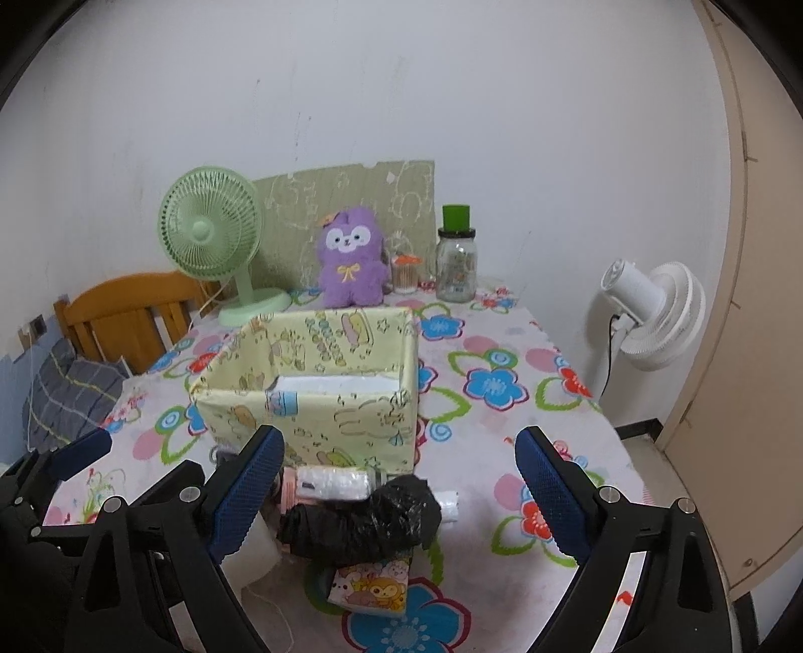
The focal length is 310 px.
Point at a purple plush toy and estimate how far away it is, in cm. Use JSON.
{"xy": [355, 273], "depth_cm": 57.3}
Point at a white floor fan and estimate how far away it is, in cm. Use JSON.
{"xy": [662, 307], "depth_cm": 51.4}
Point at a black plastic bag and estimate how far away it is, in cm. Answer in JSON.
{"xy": [400, 518], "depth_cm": 17.5}
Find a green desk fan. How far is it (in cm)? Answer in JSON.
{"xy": [210, 214], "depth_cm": 41.9}
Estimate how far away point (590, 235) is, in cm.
64.9
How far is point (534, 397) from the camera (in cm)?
34.1
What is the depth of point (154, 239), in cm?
62.6
